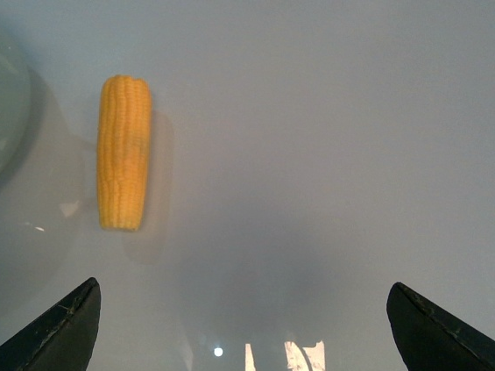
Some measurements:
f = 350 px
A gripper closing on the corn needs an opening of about 4.7 cm.
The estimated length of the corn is 14.6 cm.
